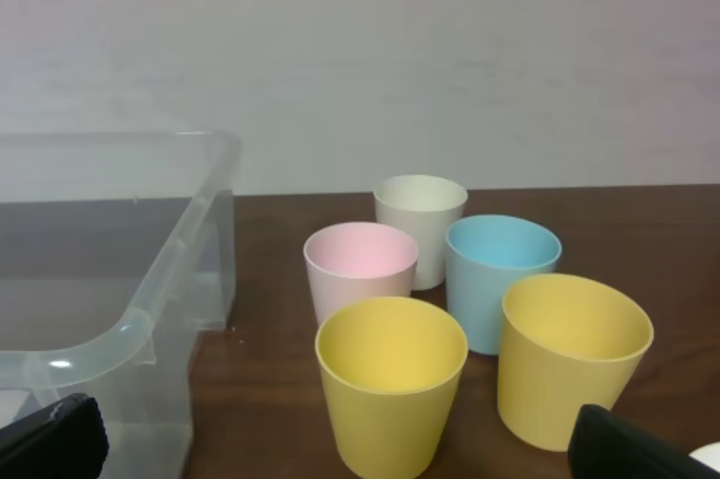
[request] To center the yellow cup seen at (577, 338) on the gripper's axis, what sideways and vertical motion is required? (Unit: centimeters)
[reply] 15.0 centimetres to the right, 9.4 centimetres down
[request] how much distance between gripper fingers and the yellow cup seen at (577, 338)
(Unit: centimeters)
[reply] about 25.3 centimetres
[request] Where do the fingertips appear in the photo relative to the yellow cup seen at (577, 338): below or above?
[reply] below
